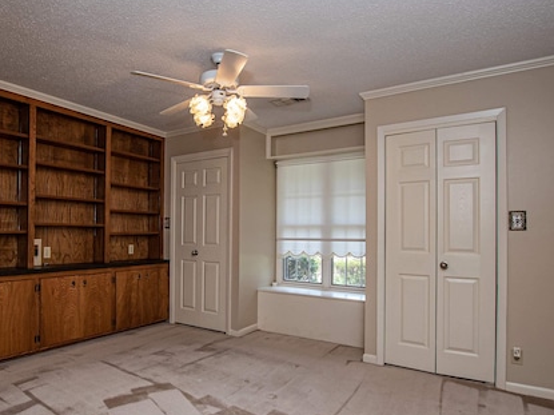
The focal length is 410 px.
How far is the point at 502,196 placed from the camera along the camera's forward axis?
3376mm

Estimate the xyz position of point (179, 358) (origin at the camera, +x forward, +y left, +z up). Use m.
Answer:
(3.59, 0.90, -1.39)

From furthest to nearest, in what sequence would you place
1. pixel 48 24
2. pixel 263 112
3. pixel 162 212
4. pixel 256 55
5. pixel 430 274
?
pixel 162 212, pixel 263 112, pixel 430 274, pixel 256 55, pixel 48 24

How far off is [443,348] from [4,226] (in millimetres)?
4150

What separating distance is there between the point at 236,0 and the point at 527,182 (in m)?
2.49

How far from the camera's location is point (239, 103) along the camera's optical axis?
2.68m

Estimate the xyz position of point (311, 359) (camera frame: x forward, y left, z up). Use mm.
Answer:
(3764, -306, -1414)

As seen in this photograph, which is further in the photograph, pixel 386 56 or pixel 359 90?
pixel 359 90

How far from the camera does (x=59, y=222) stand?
13.2ft

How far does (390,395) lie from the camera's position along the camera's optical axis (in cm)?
303

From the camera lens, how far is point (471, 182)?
3512mm

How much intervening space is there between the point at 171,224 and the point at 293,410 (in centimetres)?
305

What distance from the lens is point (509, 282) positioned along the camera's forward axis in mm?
3321

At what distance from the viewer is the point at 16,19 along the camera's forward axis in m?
2.42

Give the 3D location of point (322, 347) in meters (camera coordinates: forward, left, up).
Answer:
(4.17, -0.44, -1.44)

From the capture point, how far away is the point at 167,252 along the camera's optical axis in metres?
5.16

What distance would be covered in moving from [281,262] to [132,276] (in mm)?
1884

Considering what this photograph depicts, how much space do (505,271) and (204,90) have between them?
2627mm

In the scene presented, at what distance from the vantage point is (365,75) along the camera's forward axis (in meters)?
3.50

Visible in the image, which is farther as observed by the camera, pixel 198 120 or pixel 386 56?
pixel 386 56

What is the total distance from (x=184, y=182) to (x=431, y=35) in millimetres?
3164

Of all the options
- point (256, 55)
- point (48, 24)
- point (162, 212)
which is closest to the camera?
point (48, 24)

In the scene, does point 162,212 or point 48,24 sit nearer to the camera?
point 48,24
